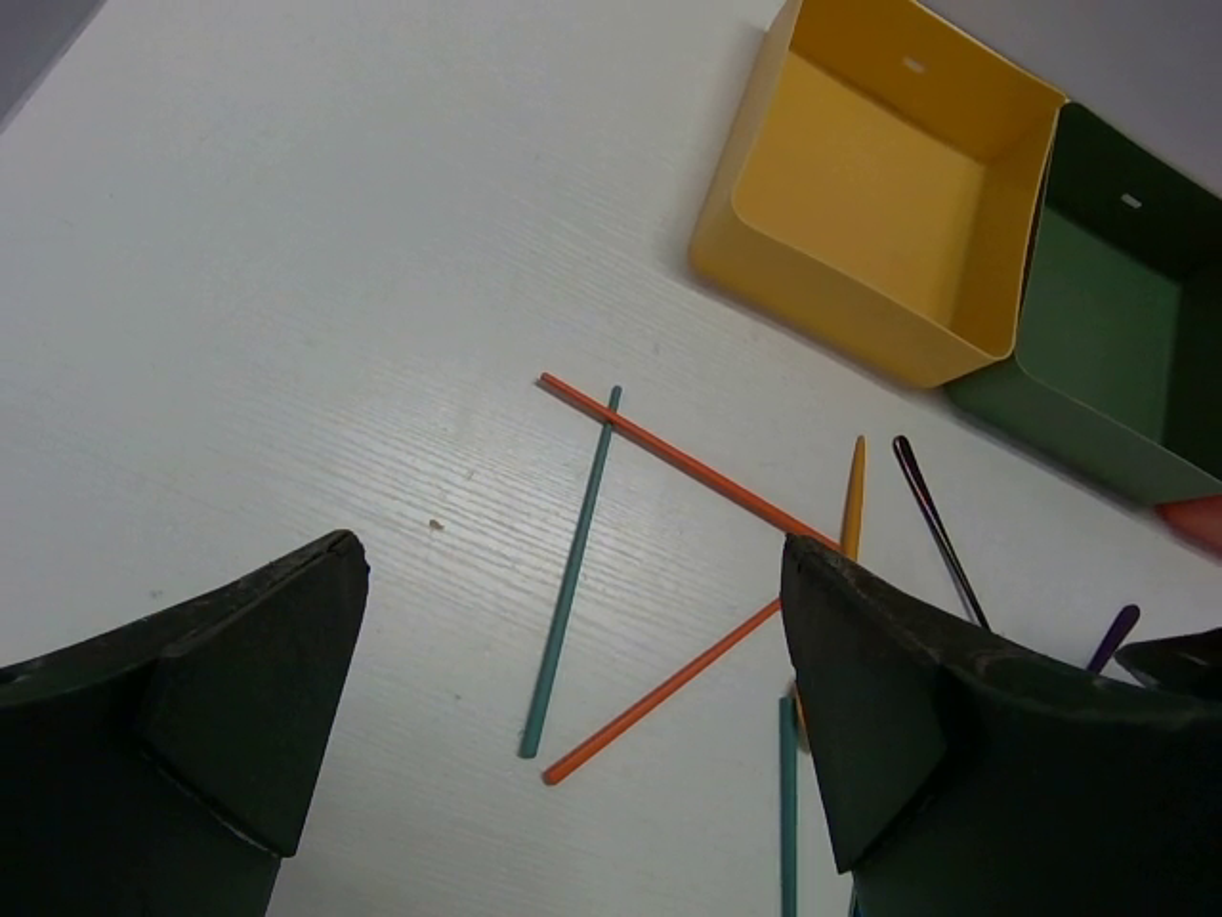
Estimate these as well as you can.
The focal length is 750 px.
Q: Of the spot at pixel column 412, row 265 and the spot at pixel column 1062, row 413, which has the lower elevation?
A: The spot at pixel column 412, row 265.
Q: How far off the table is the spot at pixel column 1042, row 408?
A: ~0.04 metres.
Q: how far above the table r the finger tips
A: ~0.21 metres.
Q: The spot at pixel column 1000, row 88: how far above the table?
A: ~0.05 metres.
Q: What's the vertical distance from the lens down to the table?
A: ~0.36 metres.
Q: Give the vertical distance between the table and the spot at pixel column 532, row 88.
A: ~0.00 metres.
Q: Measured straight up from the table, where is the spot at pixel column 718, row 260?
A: ~0.02 metres.
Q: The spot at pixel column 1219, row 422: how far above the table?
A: ~0.04 metres.
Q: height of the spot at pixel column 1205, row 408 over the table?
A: ~0.03 metres.
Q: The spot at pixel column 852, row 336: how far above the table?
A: ~0.02 metres.
